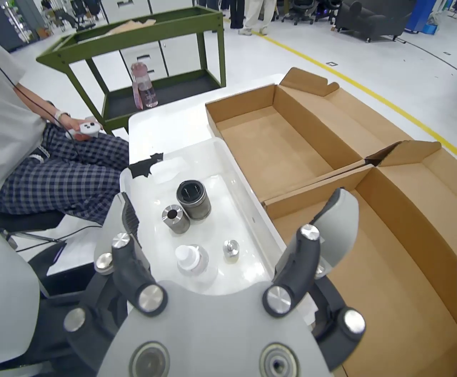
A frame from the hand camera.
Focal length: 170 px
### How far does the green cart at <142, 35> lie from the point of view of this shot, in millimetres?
624

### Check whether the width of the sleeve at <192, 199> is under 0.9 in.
No

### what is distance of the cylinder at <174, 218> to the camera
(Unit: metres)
0.292

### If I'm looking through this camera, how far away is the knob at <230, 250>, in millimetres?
284

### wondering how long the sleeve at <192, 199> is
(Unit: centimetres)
8.1

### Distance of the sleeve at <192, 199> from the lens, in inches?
11.5

